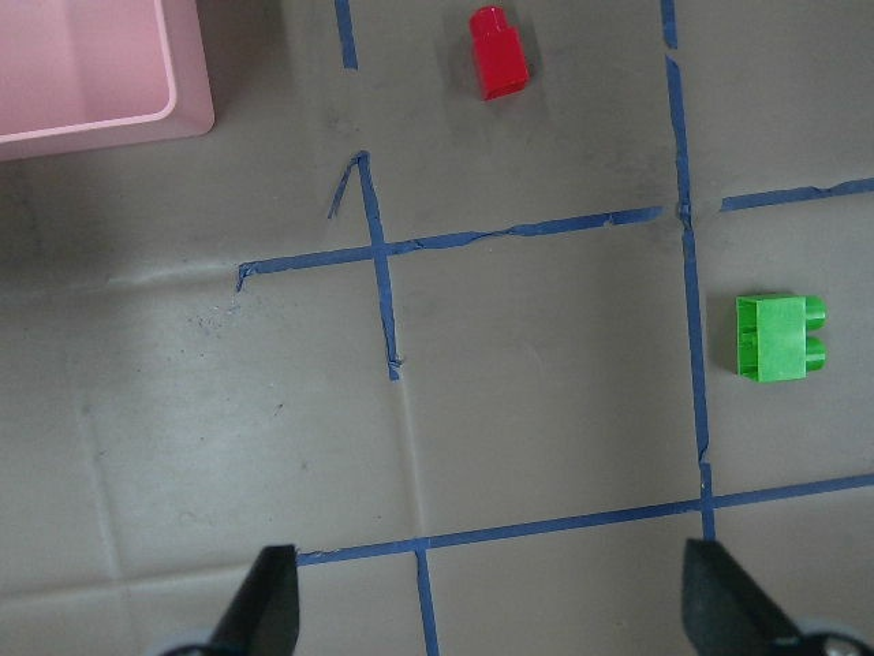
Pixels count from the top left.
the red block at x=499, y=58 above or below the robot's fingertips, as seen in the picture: above
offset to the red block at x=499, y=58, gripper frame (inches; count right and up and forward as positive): 1.1, 8.7, 11.9
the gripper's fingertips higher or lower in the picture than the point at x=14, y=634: higher
